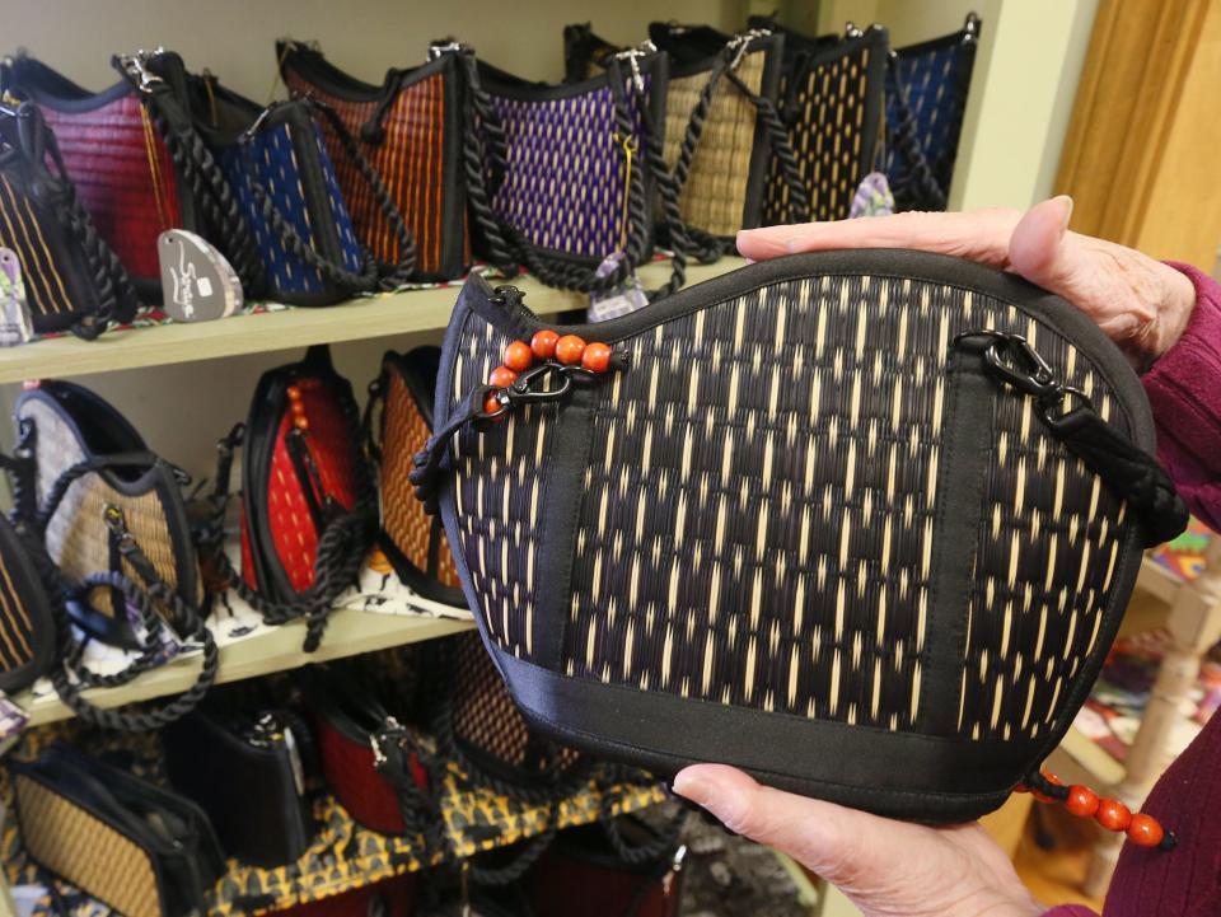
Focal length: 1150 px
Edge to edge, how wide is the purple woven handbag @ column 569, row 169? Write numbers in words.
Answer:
One hundred eighty-three millimetres
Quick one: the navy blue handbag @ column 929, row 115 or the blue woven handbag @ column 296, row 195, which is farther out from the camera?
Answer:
The navy blue handbag
